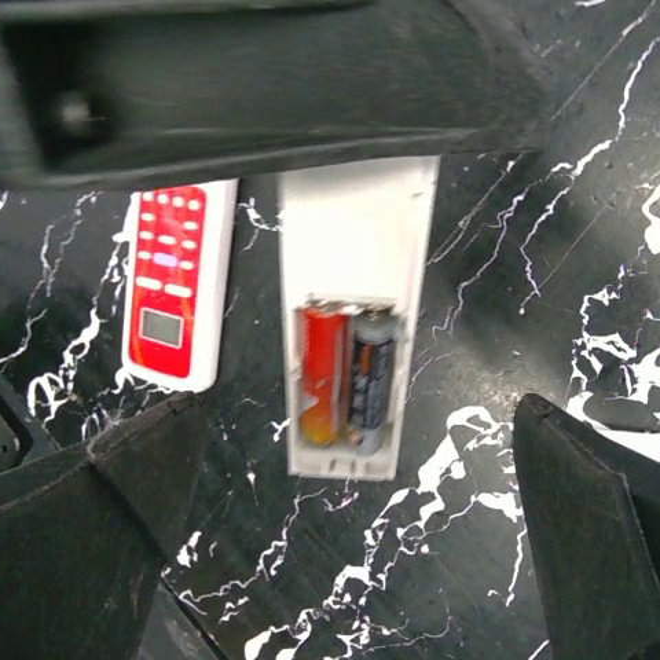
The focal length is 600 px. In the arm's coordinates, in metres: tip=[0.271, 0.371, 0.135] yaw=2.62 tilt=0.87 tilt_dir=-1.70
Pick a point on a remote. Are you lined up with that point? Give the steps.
Remote: at (180, 219)
Spot straight below the gripper: (354, 406)
Offset right in the picture ≈ -0.141 m
Offset up in the picture ≈ 0.063 m
Picture right, in the arm's axes = (cos(yaw), sin(yaw)) = (cos(2.62), sin(2.62)) = (-0.867, 0.498)
Picture up, in the arm's axes = (-sin(yaw), cos(yaw)) = (-0.498, -0.867)
Move = offset right × picture right + offset up × picture up = -0.141 × (-0.867, 0.498) + 0.063 × (-0.498, -0.867) = (0.091, -0.125) m
Target = tip + move = (0.271, 0.371) + (0.091, -0.125) = (0.362, 0.246) m
Length of the move = √(0.091² + (-0.125)²) = 0.155 m
Lined up (within 0.02 m)? 0.155 ≥ 0.02, so no
